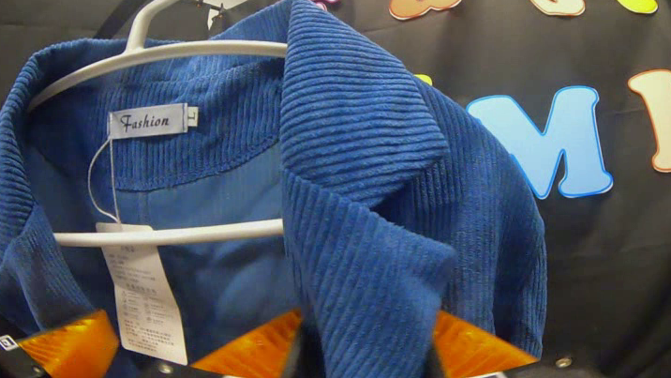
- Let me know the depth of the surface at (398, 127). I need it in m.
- 0.10 meters
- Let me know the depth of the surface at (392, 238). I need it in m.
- 0.09 meters
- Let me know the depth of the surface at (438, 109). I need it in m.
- 0.11 meters
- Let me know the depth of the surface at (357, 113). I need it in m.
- 0.10 meters
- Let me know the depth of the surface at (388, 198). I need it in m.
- 0.10 meters
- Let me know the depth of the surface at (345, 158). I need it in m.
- 0.10 meters
